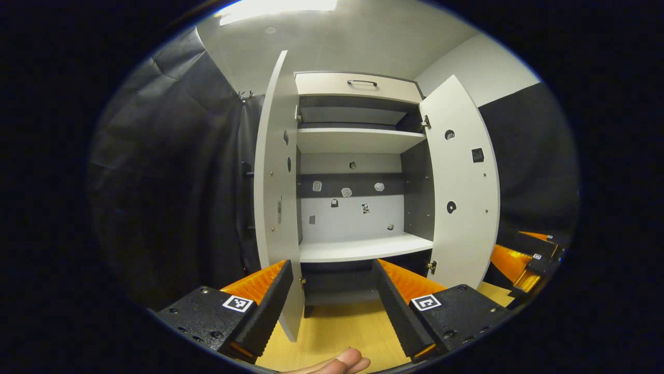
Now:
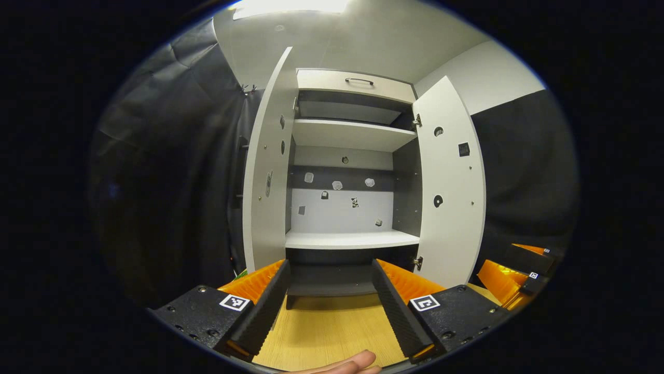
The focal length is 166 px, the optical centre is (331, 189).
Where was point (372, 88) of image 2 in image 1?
[376, 89]
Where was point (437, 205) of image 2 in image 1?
[450, 212]
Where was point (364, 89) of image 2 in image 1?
[368, 91]
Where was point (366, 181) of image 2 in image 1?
[375, 185]
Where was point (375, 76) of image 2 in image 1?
[378, 76]
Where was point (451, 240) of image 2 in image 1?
[464, 247]
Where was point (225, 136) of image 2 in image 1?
[226, 148]
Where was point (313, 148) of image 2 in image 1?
[319, 155]
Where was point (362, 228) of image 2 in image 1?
[374, 233]
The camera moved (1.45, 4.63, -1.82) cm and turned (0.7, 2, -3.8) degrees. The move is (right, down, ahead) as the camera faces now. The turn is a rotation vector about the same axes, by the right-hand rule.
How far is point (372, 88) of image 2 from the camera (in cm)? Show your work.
Same point in image 1: (376, 89)
Lens distortion: too large to triangulate
Depth ≈ 50.7 cm
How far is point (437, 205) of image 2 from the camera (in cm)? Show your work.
Same point in image 1: (450, 212)
Lens distortion: too large to triangulate
Depth ≈ 42.3 cm
